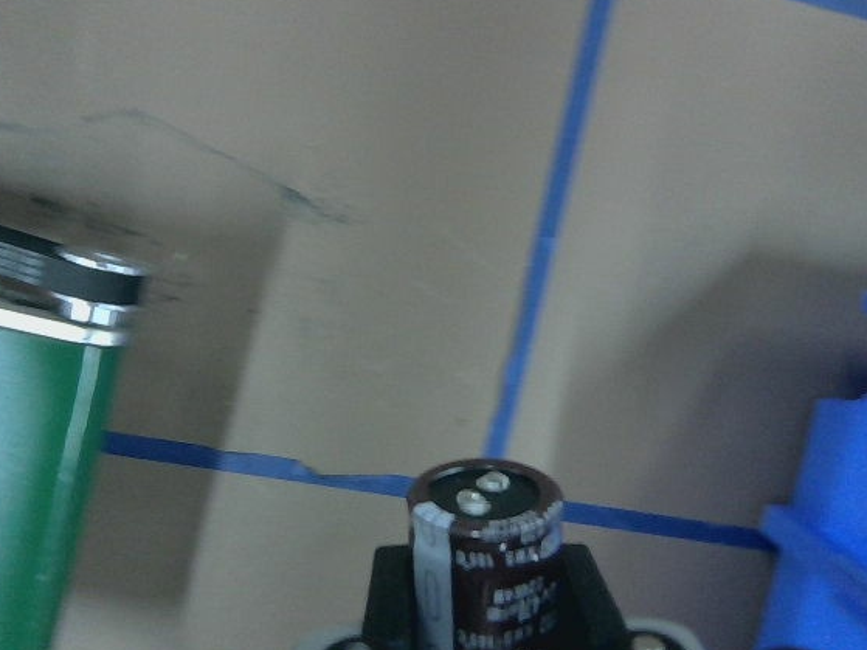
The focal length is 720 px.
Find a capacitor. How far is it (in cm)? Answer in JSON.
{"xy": [483, 514], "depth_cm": 13.0}
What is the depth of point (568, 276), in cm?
29.8
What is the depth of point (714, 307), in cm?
30.7
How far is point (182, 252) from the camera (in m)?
0.280
